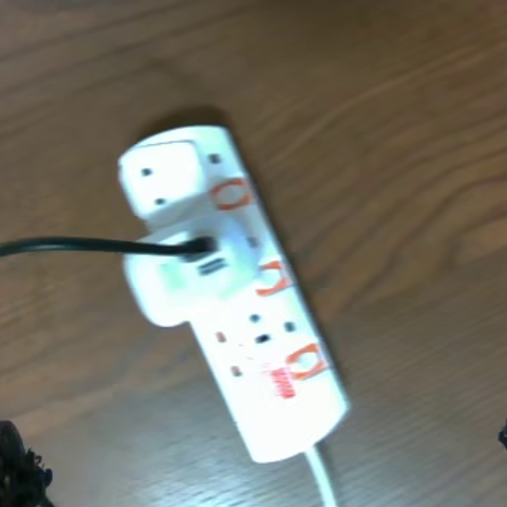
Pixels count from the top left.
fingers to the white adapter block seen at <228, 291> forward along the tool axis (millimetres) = 163
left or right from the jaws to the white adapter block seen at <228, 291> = left
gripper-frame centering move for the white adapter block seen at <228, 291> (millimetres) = left: 14; down: 50
